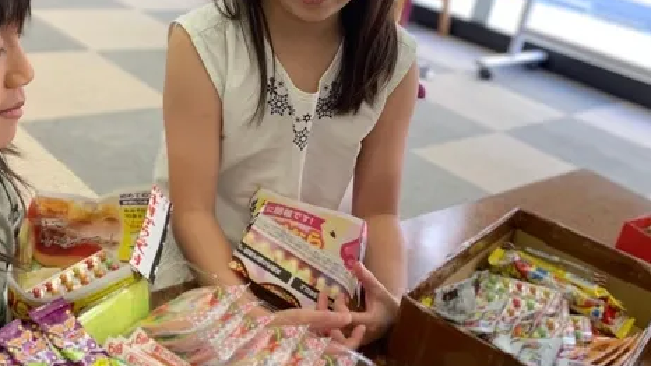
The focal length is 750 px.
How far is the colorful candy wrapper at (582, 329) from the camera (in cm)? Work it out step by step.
Edge pixels: (580, 315), (580, 344)
True size ≈ 3.3 cm
Size in pixels = 344 - 315 = 29 px
Depth = focal length * true size / size in pixels = 750 * 3.3 / 29 = 85.3 cm
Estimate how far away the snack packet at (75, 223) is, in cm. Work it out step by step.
Edge pixels: (19, 233), (141, 228)
True size ≈ 12.3 cm
Size in pixels = sqrt((141 - 19)^2 + (233 - 228)^2) = 122 px
Depth = focal length * true size / size in pixels = 750 * 12.3 / 122 = 75.6 cm
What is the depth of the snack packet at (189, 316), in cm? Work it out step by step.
Edge pixels: (154, 339), (245, 287)
True size ≈ 9.6 cm
Size in pixels = sqrt((245 - 154)^2 + (339 - 287)^2) = 105 px
Depth = focal length * true size / size in pixels = 750 * 9.6 / 105 = 68.6 cm
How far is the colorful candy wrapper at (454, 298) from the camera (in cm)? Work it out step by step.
Edge pixels: (460, 281), (460, 325)
True size ≈ 4.7 cm
Size in pixels = 325 - 281 = 44 px
Depth = focal length * true size / size in pixels = 750 * 4.7 / 44 = 80.1 cm
